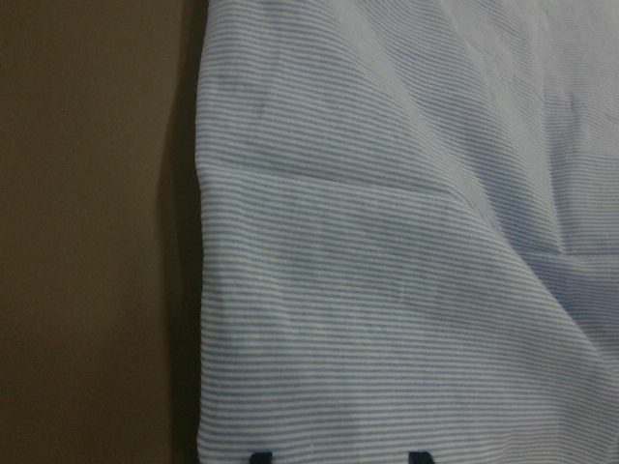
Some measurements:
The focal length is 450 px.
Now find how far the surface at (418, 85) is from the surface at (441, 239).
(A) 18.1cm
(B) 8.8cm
(B) 8.8cm
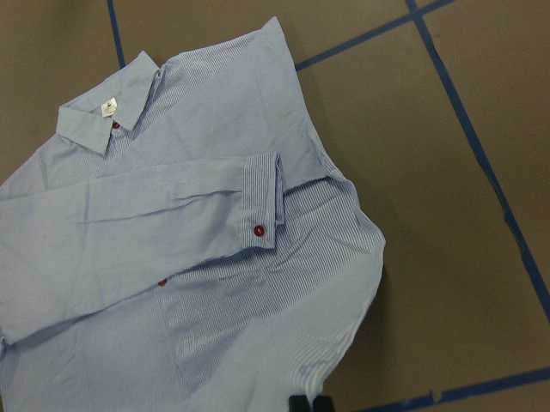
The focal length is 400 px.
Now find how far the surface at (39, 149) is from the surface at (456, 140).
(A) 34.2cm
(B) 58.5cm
(B) 58.5cm
